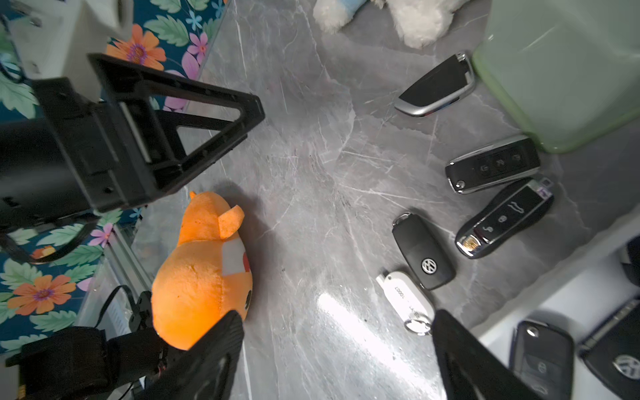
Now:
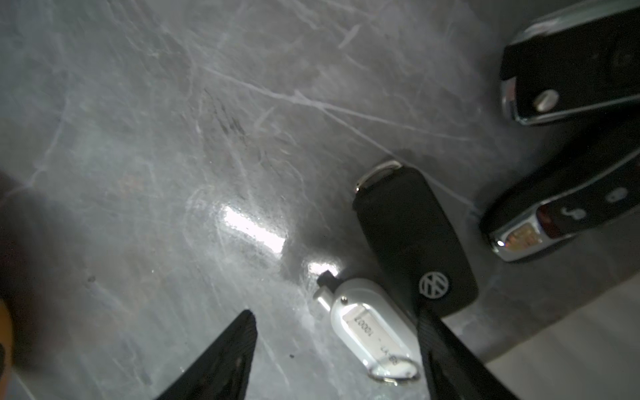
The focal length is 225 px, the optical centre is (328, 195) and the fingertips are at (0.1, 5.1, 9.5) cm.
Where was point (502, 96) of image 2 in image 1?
[450, 184]
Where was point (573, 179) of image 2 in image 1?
[484, 214]
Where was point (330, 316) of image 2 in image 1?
[383, 287]
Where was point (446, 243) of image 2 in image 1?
[432, 245]
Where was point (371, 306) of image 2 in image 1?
[403, 281]
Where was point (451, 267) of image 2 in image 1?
[436, 257]
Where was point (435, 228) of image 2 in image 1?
[426, 238]
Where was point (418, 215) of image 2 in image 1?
[417, 232]
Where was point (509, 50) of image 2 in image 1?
[446, 168]
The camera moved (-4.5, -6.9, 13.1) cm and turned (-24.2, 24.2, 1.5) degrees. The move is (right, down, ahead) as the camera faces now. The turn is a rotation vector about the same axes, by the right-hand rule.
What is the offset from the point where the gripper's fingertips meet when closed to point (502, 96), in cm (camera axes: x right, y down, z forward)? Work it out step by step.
In image 1: (450, 184)
Lens distortion: small
With the camera's turn undone = (450, 184) rotated by (24.2, -24.2, -1.5) degrees = (349, 85)
Disparity in x = 349 − 502 = -153 px
Pixels from centre = 349 − 328 = 21 px
Depth = (focal length × move right − pixels from centre × move ahead) / disparity = (225 × (-4.5) − 21 × 13.1) / (-153) = (-1012.5 − 275.1) / (-153) = -1287.6 / (-153) = 8.4 cm
Right of the camera ≈ 6.5 cm
Down from the camera ≈ -3.4 cm
From the fingertips = (right, down, depth) − fingertips = (6.5, -3.4, 8.4) − (0.1, 5.1, 9.5) = (6.4, -8.5, -1.1) cm
Between the fingers? no
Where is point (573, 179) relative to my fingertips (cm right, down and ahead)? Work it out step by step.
In image 1: (484, 214)
Lens distortion: small
With the camera's turn undone = (484, 214) rotated by (24.2, -24.2, -1.5) degrees = (373, 117)
Disparity in x = 373 − 573 = -200 px
Pixels from centre = 373 − 328 = 45 px
Depth = (focal length × move right − pixels from centre × move ahead) / disparity = (225 × (-4.5) − 45 × 13.1) / (-200) = (-1012.5 − 589.5) / (-200) = -1602 / (-200) = 8.0 cm
Right of the camera = (x − centre x) × depth / focal length = (573 − 328) × 8.0 / 225 = 8.7 cm
Down from the camera = (y − centre y) × depth / focal length = (179 − 195) × 8.0 / 225 = -0.6 cm
From the fingertips = (right, down, depth) − fingertips = (8.7, -0.6, 8.0) − (0.1, 5.1, 9.5) = (8.6, -5.7, -1.5) cm
Between the fingers? no
